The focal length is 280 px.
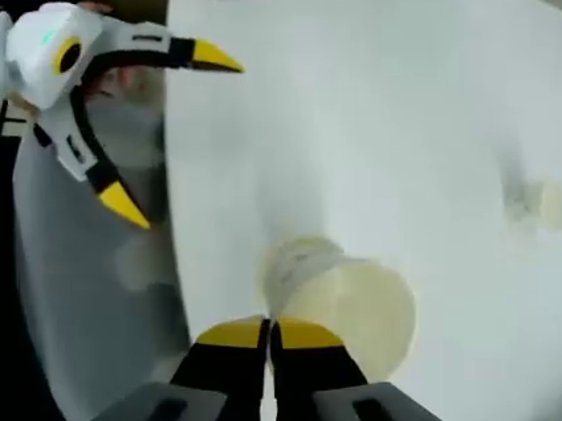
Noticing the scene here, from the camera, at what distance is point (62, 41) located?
105mm

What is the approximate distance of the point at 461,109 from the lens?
0.316m

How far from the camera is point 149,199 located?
31.6 centimetres

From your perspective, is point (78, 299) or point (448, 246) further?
point (448, 246)

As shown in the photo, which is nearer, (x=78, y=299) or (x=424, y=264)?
(x=78, y=299)

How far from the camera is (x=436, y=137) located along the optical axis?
314 millimetres

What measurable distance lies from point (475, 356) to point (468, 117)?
33.7cm

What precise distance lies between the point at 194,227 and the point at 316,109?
0.657 ft

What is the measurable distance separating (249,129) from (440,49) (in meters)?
0.316

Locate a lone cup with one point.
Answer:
[544, 201]

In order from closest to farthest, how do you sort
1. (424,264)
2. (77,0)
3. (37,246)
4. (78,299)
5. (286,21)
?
(37,246)
(78,299)
(424,264)
(286,21)
(77,0)

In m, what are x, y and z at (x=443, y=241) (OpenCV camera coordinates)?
(0.199, 0.040, 0.303)

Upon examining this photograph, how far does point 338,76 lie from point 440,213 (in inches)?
8.42

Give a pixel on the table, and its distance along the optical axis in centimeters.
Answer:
(399, 70), 32.2 centimeters

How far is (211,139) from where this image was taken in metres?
0.321

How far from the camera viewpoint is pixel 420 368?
0.290 metres

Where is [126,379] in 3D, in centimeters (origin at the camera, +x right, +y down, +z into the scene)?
(-17.9, 20.6, 25.4)

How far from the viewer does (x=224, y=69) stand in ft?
0.712

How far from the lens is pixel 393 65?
1.060 ft
